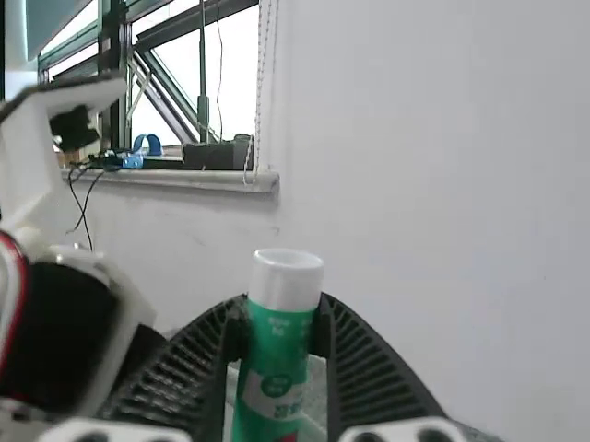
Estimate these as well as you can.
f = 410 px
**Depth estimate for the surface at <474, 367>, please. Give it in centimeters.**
roughly 52.1cm

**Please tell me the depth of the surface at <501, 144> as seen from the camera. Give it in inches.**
roughly 18.3in

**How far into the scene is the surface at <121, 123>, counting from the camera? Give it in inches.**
roughly 53.0in

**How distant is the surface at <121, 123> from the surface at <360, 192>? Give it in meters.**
roughly 1.044m

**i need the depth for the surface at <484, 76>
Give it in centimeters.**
roughly 47.0cm

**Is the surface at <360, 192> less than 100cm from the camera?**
yes

